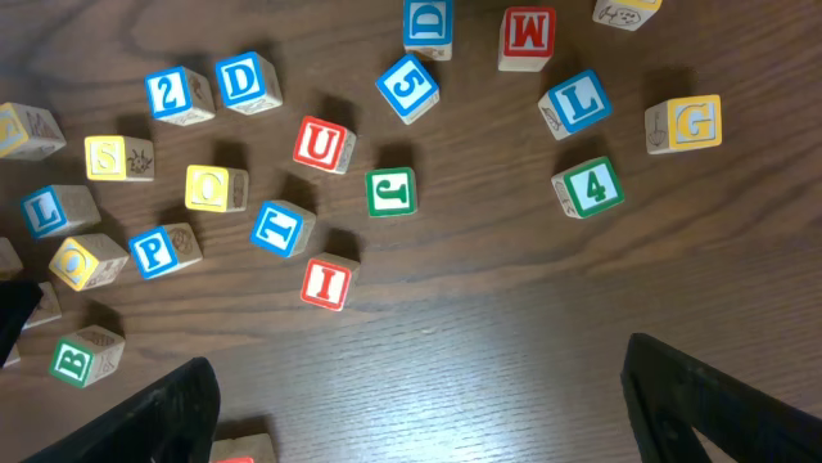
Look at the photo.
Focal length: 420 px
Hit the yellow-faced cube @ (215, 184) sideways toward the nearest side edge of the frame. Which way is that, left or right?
left
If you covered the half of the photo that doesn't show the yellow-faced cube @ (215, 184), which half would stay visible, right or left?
left
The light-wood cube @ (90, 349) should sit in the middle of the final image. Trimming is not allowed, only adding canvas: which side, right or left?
left
